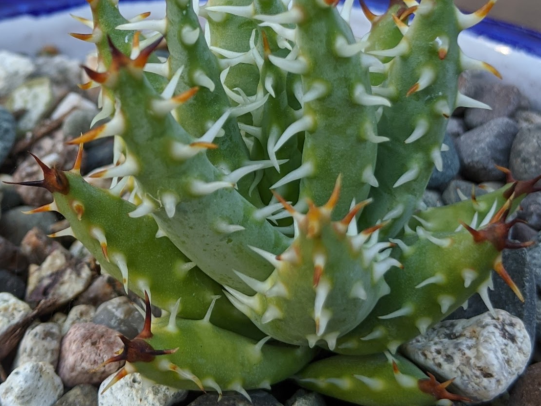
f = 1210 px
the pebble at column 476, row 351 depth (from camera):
171 millimeters
